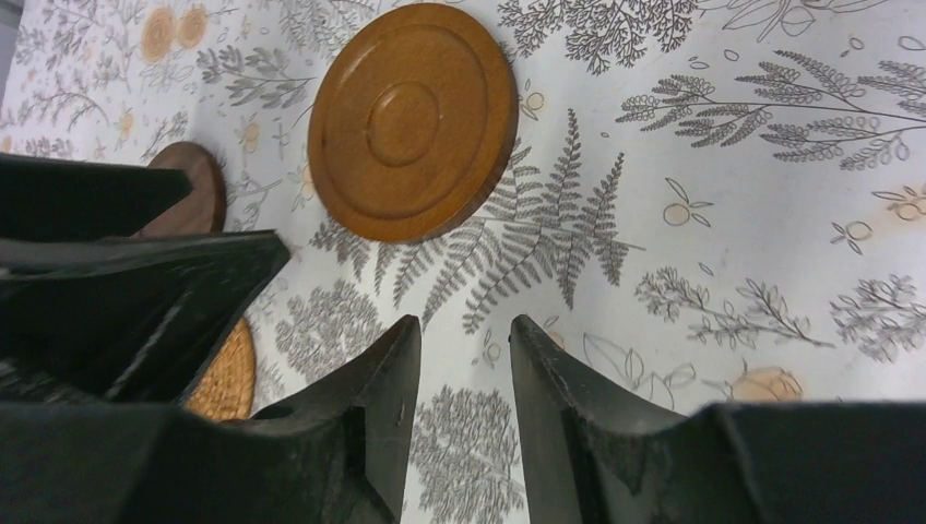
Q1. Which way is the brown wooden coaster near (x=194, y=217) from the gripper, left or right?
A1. Left.

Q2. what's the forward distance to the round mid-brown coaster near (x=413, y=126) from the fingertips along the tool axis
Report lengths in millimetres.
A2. 106 mm.

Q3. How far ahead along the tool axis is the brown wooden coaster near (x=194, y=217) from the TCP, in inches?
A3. 4.8 in.

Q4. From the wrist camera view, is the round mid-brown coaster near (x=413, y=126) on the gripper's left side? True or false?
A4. True.

